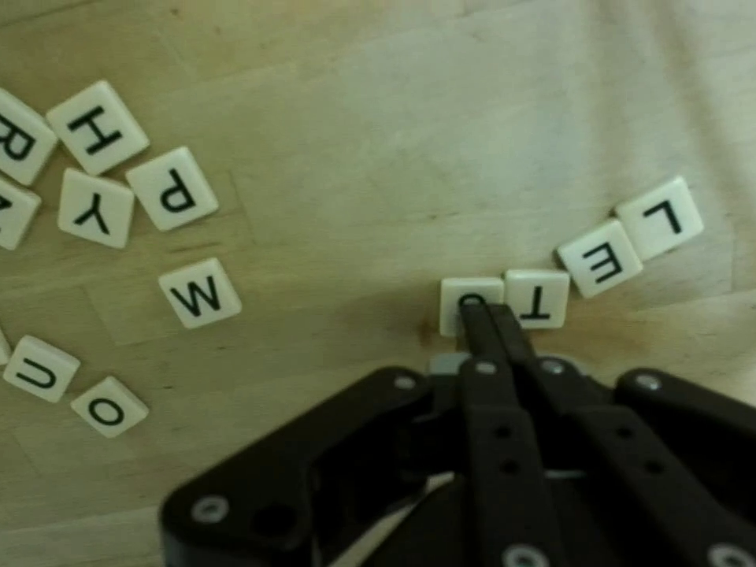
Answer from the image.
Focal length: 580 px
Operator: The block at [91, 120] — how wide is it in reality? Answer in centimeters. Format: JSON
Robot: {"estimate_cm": 2}
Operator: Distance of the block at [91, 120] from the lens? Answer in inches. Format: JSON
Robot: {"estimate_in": 6}
